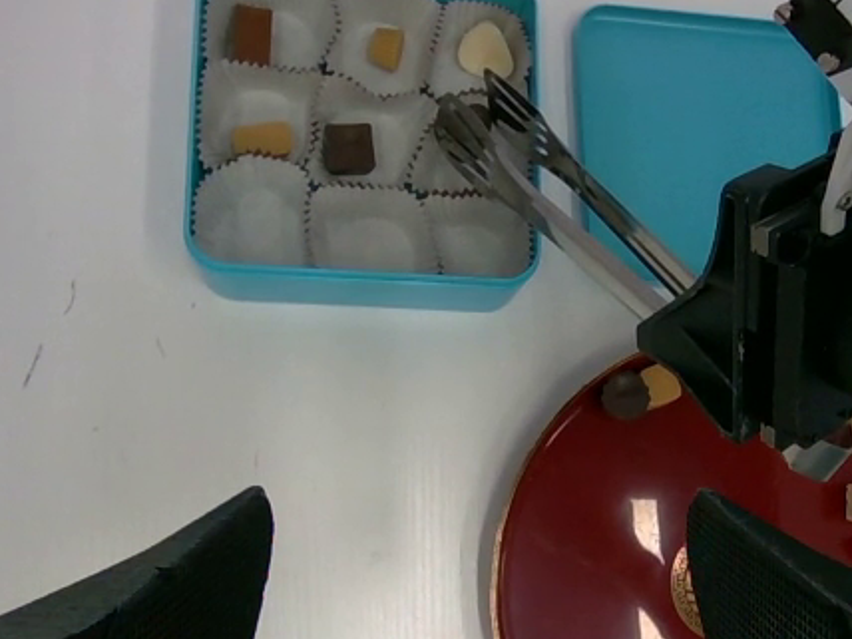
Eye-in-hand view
If the blue lid located at (x=689, y=100) rolls and bumps the chocolate located at (x=349, y=140), does the chocolate located at (x=349, y=140) get pushed right or left as the camera sees it?
left
To make the chocolate located at (x=349, y=140) bump the blue lid located at (x=689, y=100) by a sideways shove, should the shove go leftward or rightward, as the camera sees it?
rightward
